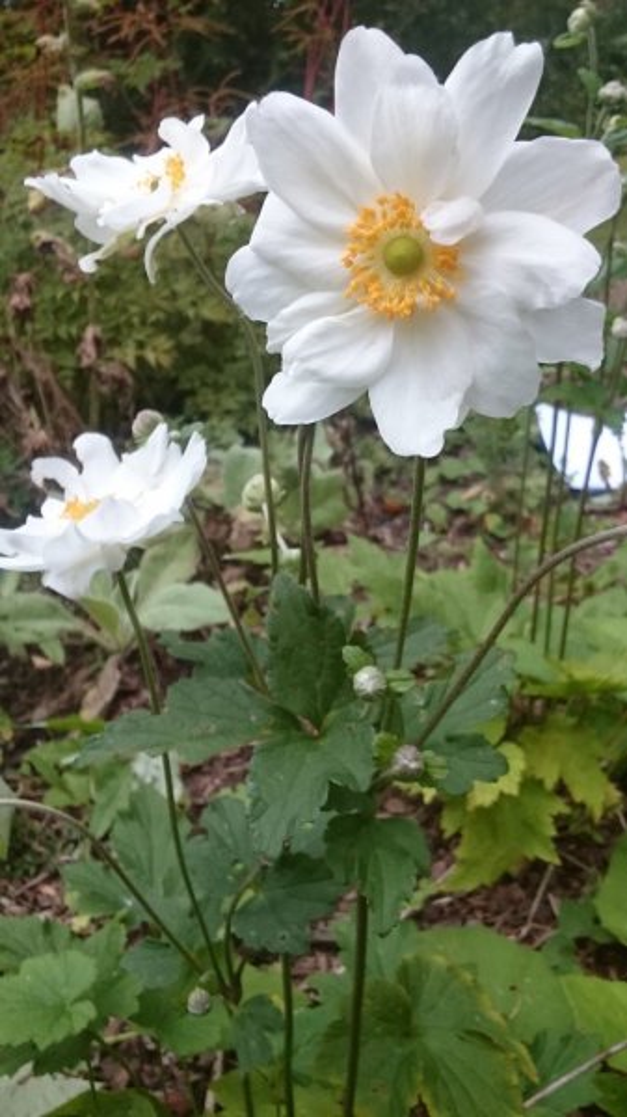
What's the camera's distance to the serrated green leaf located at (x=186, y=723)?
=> 14.5in.
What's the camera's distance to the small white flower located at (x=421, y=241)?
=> 13.8in.
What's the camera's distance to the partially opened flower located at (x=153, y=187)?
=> 15.9in.
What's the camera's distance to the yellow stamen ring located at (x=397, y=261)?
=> 13.7in.
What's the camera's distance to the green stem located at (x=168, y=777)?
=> 16.8in.
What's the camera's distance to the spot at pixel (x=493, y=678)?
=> 15.6in.
